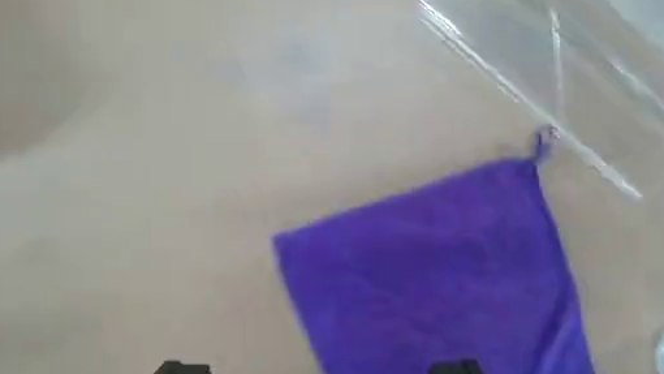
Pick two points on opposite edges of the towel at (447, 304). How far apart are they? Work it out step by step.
Real size ~ 29.0 cm
Endpoints: (312, 347), (568, 266)
Size in pixels = sqrt((568 - 312)**2 + (347 - 266)**2) = 269 px
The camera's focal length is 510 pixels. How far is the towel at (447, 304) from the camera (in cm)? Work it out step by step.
Depth = focal length * real size / size in pixels = 510 * 29.0 / 269 = 55.0 cm
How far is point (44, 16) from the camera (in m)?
0.501
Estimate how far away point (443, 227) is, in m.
0.526
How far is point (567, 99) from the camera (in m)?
0.496
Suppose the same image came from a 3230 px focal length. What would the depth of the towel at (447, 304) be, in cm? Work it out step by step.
Depth = focal length * real size / size in pixels = 3230 * 29.0 / 269 = 348.2 cm
